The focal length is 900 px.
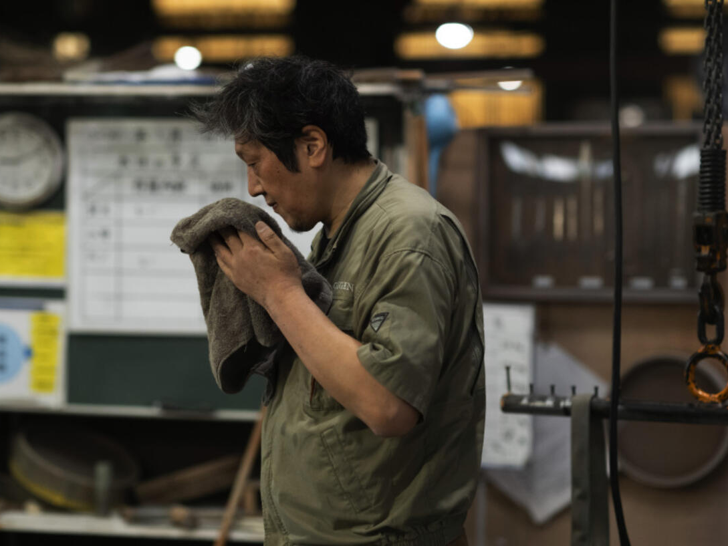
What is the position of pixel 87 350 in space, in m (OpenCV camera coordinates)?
(-1.18, 0.33, 3.82)

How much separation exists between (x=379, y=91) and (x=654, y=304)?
144 centimetres

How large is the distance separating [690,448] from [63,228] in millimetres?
2778

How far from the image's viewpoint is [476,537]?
384 centimetres

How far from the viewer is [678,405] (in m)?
1.89

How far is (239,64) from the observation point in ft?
6.54

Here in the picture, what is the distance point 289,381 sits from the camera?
1788 mm

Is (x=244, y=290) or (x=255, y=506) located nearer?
(x=244, y=290)

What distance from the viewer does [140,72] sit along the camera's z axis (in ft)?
13.1

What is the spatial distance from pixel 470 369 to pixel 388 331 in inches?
10.9

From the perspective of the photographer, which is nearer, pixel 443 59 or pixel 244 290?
pixel 244 290

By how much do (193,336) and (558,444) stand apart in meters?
1.61

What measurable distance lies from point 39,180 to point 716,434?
3.02 metres

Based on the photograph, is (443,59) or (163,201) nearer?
(163,201)

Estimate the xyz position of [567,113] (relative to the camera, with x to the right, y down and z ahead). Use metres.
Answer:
(1.44, -1.12, 6.33)

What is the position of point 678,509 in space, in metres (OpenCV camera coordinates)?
(1.31, 0.98, 3.73)

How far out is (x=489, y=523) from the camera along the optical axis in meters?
3.83

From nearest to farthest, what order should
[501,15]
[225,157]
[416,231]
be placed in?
[416,231], [225,157], [501,15]

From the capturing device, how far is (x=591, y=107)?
20.5ft

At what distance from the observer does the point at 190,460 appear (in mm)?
4116

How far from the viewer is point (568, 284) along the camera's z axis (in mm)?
3794

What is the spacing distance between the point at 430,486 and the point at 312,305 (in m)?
0.41

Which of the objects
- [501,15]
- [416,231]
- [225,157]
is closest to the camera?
[416,231]
